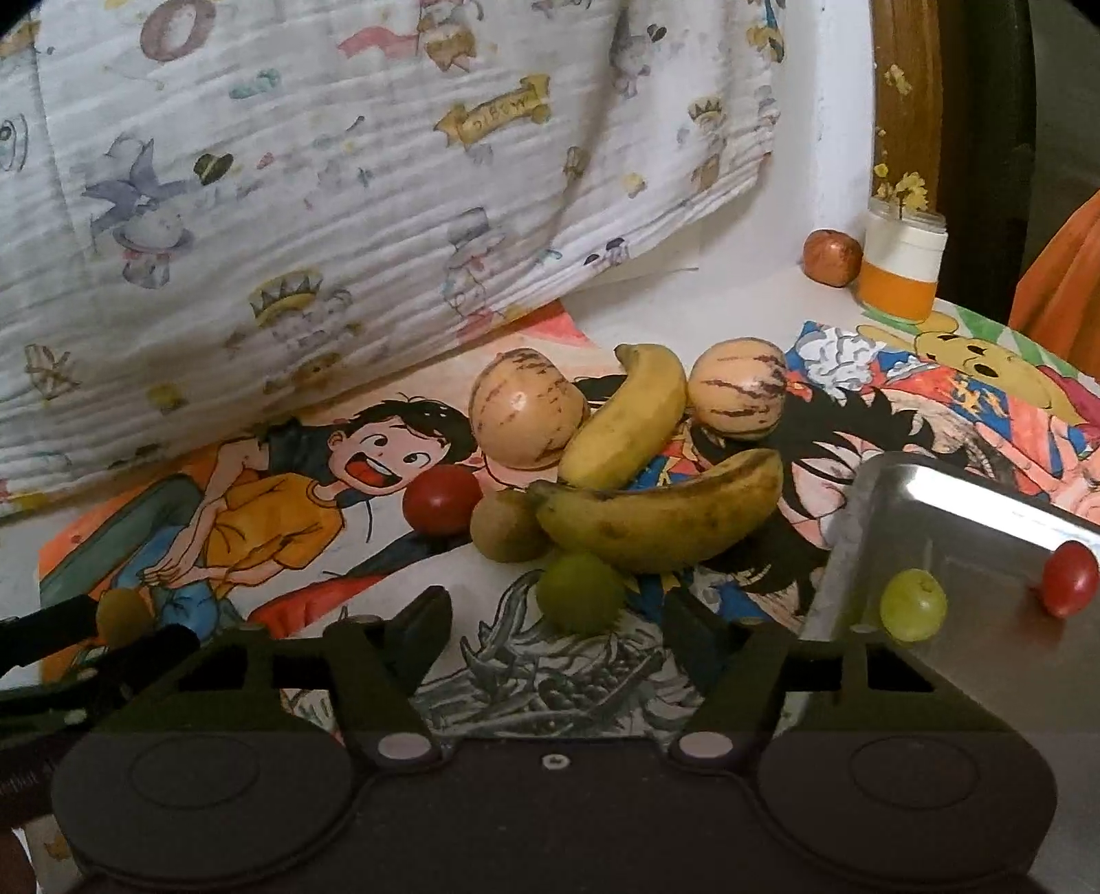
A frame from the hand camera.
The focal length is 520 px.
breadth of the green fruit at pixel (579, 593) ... 29 mm
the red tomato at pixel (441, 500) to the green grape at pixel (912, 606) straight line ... 175 mm
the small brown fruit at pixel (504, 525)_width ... 25 mm
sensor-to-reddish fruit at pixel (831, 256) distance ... 426 mm
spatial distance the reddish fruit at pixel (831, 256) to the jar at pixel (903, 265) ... 91 mm
